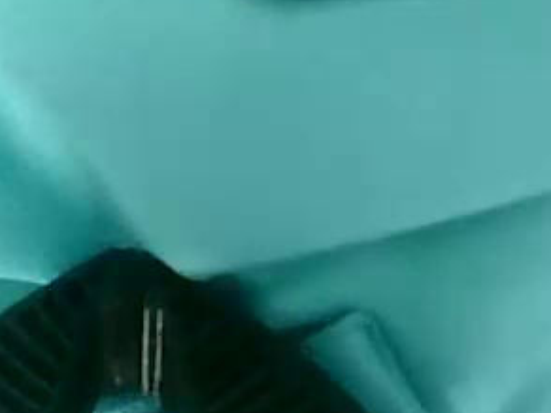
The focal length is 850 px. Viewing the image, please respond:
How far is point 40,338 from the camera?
0.352 ft

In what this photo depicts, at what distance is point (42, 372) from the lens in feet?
0.333

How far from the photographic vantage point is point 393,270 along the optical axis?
0.446 ft

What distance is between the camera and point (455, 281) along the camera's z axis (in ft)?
0.448

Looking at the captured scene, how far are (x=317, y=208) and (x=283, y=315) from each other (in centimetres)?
2.4

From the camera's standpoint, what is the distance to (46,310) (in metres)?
0.113

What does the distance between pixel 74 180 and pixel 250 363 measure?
0.131 feet

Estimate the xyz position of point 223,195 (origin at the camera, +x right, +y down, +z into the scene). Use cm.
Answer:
(-0.8, -0.2, 12.4)

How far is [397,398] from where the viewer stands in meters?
0.144

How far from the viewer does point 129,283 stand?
12.4 cm

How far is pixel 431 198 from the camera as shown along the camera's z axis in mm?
124

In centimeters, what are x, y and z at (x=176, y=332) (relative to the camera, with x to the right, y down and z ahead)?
(-1.3, 1.7, 11.4)

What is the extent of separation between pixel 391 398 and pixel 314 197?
40mm

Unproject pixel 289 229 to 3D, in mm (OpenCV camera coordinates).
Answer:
(2, 3, 127)

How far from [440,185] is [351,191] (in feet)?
0.040

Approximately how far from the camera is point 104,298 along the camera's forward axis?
4.67 inches

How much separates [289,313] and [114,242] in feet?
0.102

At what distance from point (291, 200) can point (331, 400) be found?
33 mm
